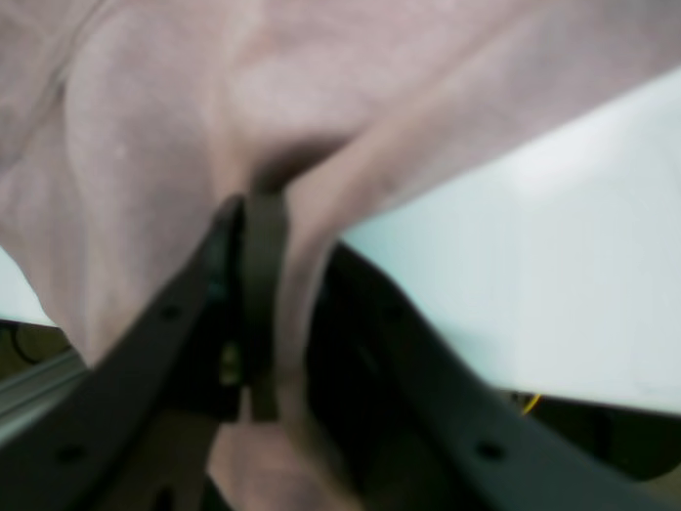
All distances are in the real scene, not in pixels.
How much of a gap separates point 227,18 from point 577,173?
3.50 inches

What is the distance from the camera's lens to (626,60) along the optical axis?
0.332 feet

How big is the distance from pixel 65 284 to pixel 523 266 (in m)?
0.141

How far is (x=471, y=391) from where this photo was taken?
0.230 feet

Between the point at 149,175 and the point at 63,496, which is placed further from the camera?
the point at 149,175

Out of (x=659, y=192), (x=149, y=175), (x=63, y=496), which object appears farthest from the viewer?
(x=149, y=175)

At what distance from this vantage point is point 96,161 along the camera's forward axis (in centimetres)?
14.4

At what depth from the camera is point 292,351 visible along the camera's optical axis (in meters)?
0.096

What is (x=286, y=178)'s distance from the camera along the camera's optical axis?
115mm

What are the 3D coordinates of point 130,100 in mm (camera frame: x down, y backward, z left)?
(-42, -141, 57)

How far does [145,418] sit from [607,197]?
0.089m

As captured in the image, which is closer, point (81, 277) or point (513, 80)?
point (513, 80)

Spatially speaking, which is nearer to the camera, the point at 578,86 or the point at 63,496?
the point at 63,496

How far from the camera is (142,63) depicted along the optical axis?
0.140 meters

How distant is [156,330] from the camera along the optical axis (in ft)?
0.253

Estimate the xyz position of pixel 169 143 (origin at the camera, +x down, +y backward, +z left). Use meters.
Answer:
(-0.030, -0.141, 0.047)

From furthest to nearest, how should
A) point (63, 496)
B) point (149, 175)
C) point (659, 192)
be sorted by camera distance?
point (149, 175) → point (659, 192) → point (63, 496)

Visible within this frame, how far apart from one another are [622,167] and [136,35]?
120mm

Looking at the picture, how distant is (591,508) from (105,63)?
14.7 cm

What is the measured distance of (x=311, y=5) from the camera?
118 millimetres

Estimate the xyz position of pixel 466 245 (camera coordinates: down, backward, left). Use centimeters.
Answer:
(-0.2, -11.6, -2.6)

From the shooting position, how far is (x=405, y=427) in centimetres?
7.1
